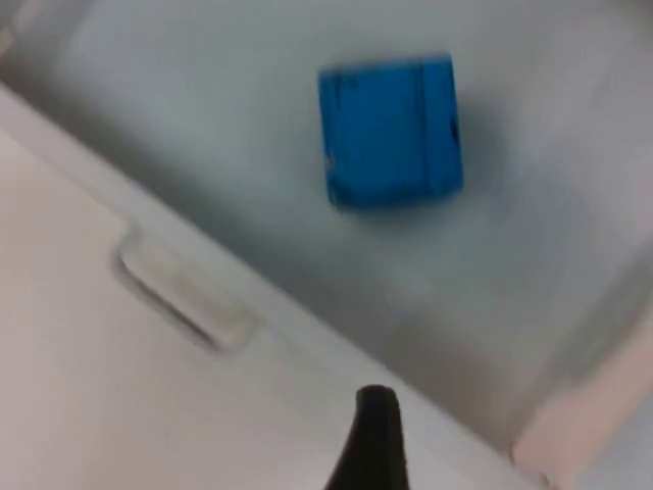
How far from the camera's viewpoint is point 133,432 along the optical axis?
27.3cm

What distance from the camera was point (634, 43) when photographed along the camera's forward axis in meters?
0.284

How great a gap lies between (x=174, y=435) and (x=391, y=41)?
0.205 m

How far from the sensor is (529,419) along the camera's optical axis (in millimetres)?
270

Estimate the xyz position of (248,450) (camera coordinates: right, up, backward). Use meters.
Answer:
(-0.033, -0.082, -0.271)

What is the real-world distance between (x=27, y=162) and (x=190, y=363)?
4.77 inches

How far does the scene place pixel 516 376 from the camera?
273 millimetres

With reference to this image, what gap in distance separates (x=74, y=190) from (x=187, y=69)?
77mm

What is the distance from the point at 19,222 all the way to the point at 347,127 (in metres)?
0.163

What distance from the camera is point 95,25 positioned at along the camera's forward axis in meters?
0.298

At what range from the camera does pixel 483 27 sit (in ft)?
0.965

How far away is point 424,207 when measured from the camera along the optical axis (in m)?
0.283

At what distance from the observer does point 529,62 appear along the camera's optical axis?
0.955 ft

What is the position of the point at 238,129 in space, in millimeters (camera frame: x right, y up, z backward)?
(-40, 62, -290)

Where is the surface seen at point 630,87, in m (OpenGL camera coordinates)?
(0.139, 0.080, -0.287)

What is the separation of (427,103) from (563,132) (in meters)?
0.094

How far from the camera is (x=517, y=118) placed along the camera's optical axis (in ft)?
0.946

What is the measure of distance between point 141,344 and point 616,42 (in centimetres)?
25.5
